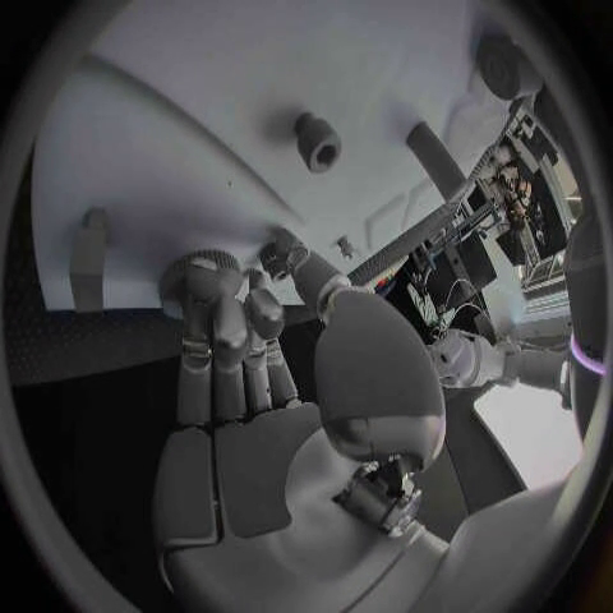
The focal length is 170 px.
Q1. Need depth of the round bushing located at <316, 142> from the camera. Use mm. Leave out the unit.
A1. 41

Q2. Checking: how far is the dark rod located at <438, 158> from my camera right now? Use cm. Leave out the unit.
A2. 6.0

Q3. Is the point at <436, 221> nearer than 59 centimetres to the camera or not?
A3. Yep.

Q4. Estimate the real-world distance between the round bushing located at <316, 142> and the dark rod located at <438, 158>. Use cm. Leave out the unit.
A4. 7.3

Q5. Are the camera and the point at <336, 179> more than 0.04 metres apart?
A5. Yep.

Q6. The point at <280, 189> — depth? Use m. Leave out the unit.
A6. 0.069

